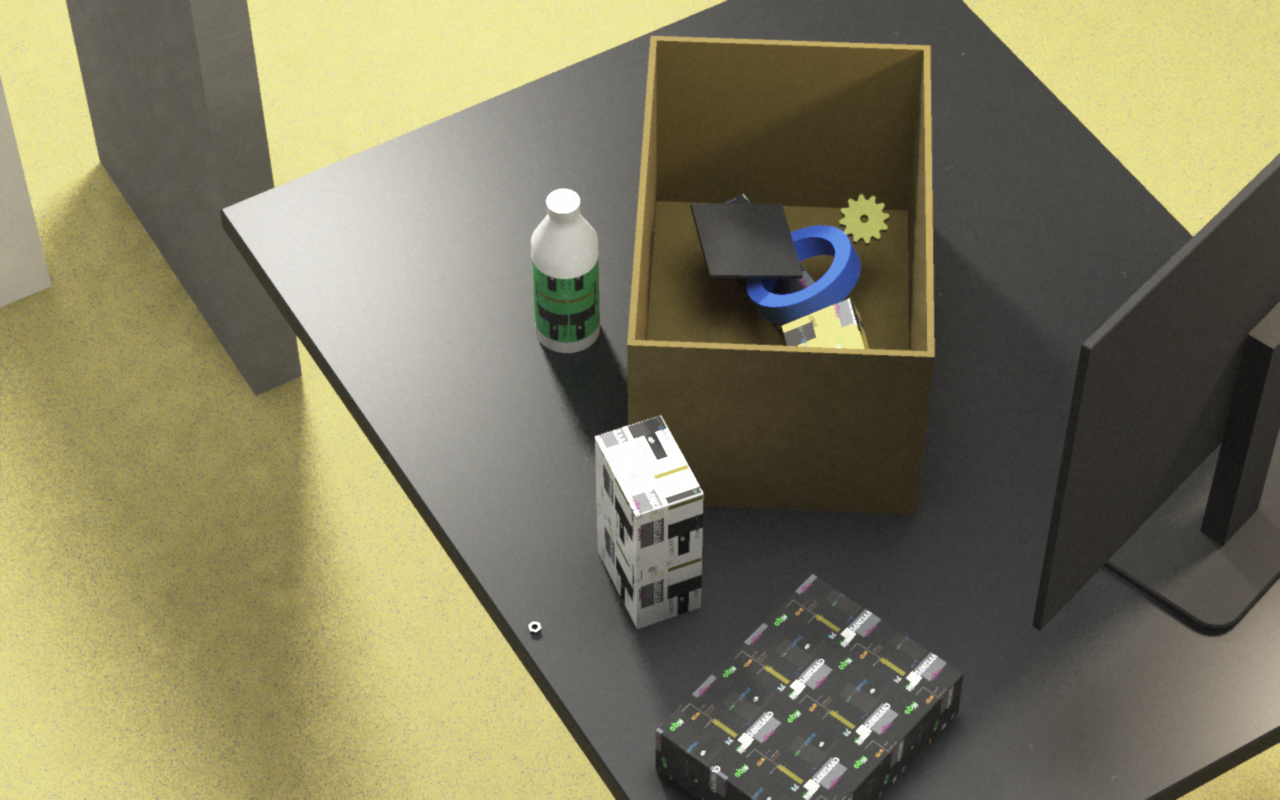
Q1. If I'm looking through this camera, how far away is the gear at <866, 211>? Roughly is fine. Tell me briefly.
A1. Roughly 9 feet from the viewpoint.

Q2. what is distance of the bottle at <565, 276> to the camera
Roughly is fine. Tell me briefly.
A2. The camera is 9 feet from the bottle at <565, 276>.

Q3. What's the z-distance of the box at <649, 521> from the camera? Roughly is fine. Tell me briefly.
A3. It's 8 feet away.

Q4. From the camera, how far is the surface at <447, 752>? Roughly is fine. Tell me briefly.
A4. It's about 11 feet away.

